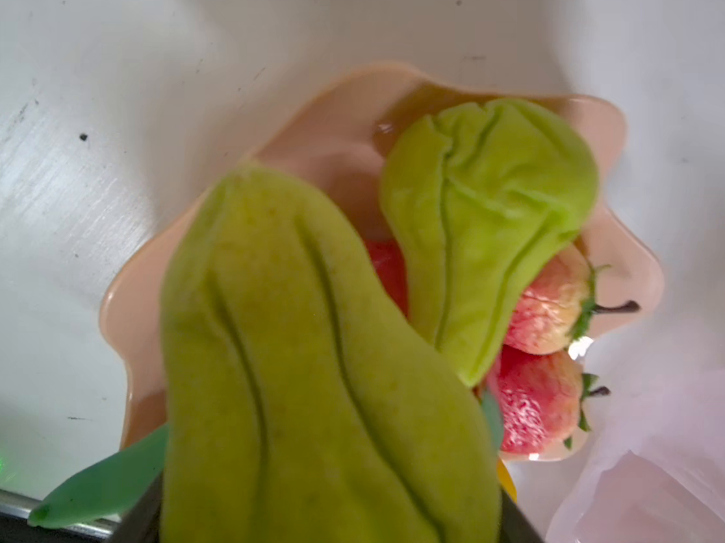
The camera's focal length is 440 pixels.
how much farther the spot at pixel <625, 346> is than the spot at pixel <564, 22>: 146 mm
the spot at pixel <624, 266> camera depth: 214 mm
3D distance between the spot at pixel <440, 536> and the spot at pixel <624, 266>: 187 mm
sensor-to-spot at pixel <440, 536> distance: 68 mm
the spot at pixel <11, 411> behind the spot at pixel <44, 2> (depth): 70 mm
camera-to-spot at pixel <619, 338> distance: 348 mm
